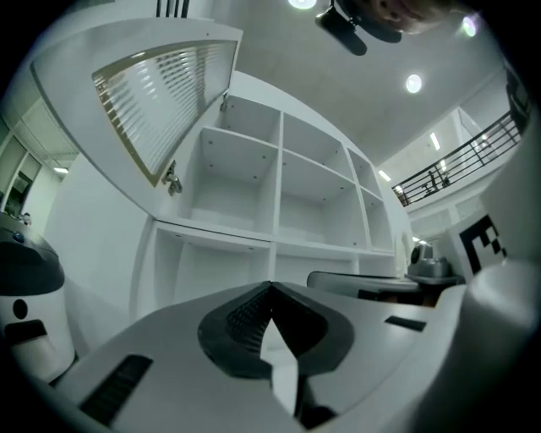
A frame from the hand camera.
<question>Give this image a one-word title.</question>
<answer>Cabinet</answer>
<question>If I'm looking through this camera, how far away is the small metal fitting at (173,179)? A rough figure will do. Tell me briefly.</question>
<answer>The small metal fitting at (173,179) sits 24 centimeters from the camera.</answer>
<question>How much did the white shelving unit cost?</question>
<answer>I can't tell the shelving unit's price from a photo.</answer>
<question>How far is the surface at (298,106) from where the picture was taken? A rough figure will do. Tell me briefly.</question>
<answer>Measured from the camera, the surface at (298,106) is 120 centimeters away.</answer>
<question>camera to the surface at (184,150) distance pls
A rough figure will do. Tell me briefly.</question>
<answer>From where the picture was taken, the surface at (184,150) is about 27 centimeters away.</answer>
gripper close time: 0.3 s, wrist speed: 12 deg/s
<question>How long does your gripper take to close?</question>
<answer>My gripper takes 0.3 s to close.</answer>
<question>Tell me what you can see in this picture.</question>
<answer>A wide-angle view shows a white cabinet with empty compartments and an open door with a ribbed panel, with gripper parts in the foreground and a dark railing off to the right.</answer>
